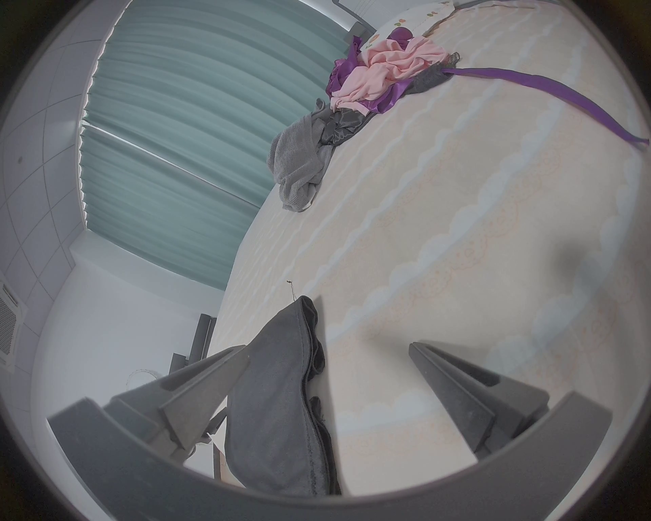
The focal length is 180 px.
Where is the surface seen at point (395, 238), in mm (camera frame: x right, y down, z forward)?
(57, -18, 137)

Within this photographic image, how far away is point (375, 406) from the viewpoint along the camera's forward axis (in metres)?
0.092

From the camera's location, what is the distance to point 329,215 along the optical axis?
252mm

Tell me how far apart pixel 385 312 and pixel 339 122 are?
397 millimetres

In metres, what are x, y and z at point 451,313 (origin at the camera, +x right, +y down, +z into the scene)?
(0.070, 0.029, 0.083)

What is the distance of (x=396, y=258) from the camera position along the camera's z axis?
130 millimetres

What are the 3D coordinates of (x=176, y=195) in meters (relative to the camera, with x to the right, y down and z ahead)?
(-1.501, -0.660, 1.378)

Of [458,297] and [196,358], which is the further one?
[196,358]

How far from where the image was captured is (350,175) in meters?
0.249

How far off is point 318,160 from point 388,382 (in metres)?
0.401

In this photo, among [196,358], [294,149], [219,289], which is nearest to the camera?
[294,149]

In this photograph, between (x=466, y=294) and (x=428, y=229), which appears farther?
(x=428, y=229)

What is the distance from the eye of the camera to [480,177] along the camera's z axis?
89mm

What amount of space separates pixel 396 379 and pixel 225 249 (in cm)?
226.7

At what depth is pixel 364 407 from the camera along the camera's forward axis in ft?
0.320

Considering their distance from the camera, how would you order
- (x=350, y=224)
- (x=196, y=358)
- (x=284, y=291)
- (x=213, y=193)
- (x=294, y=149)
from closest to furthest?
(x=350, y=224) → (x=284, y=291) → (x=294, y=149) → (x=213, y=193) → (x=196, y=358)

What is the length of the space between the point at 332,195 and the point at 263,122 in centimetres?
138.4

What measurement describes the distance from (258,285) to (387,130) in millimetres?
414

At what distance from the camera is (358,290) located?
0.491 ft

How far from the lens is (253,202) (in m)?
1.605

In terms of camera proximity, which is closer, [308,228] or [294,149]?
[308,228]

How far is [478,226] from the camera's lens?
0.084 m

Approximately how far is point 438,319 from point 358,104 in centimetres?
39.4
